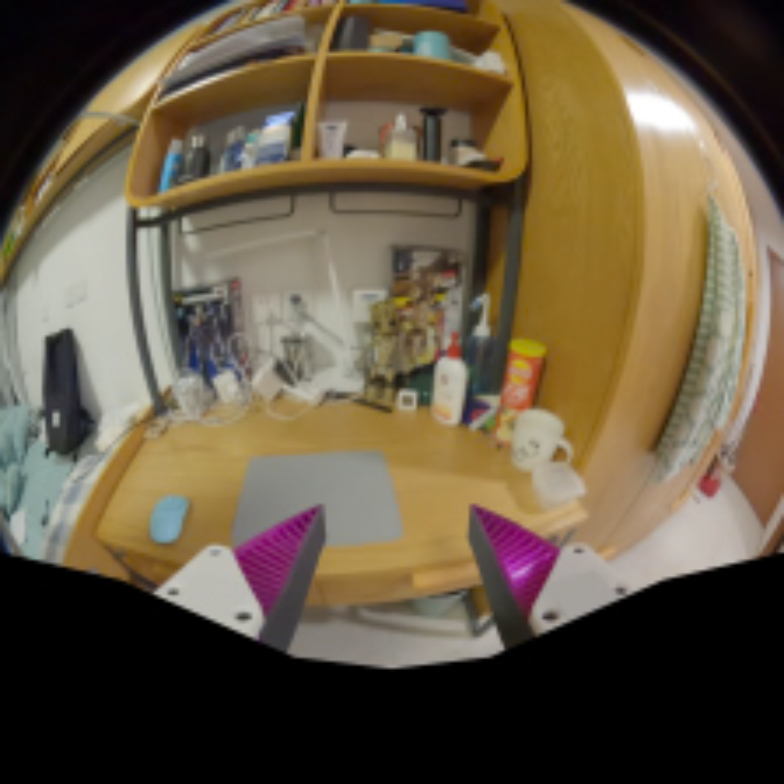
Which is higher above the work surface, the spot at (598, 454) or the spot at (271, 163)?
The spot at (271, 163)
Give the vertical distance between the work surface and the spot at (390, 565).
0.0 cm
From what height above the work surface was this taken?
38.5 cm
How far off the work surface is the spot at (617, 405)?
18.6 cm
